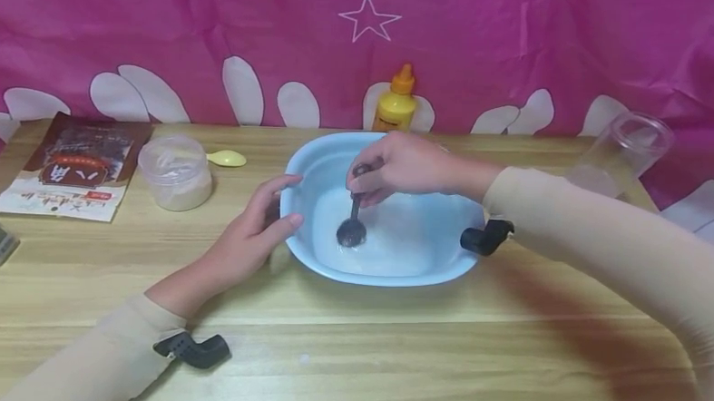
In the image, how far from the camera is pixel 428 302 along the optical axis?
55.1 cm

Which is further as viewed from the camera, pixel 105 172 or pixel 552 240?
pixel 105 172

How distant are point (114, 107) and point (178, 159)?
0.137 metres

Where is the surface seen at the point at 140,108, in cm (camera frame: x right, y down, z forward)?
(-33.7, -15.7, 63.2)

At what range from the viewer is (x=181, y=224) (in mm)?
575

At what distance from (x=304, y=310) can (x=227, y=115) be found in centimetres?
36.0

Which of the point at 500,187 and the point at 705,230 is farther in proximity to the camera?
the point at 705,230

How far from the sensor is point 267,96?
2.131 feet

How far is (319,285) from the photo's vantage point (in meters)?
0.552

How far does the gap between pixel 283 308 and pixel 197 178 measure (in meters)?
0.218

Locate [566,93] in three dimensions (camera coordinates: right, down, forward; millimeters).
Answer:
(330, -186, 663)

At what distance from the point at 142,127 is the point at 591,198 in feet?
2.095

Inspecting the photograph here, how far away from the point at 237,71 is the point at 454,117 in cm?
35.8

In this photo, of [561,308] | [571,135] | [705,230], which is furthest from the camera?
[571,135]

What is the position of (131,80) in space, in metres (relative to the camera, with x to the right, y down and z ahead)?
(-0.328, -0.192, 0.586)

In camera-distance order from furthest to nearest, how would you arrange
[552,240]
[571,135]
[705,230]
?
[571,135], [705,230], [552,240]

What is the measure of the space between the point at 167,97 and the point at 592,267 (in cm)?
60.2

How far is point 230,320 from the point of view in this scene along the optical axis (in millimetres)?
507

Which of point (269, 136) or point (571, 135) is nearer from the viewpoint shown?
point (269, 136)

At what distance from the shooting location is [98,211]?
0.554m

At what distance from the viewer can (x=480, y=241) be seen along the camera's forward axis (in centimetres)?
45.2

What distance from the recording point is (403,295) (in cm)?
55.4

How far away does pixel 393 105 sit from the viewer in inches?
24.27
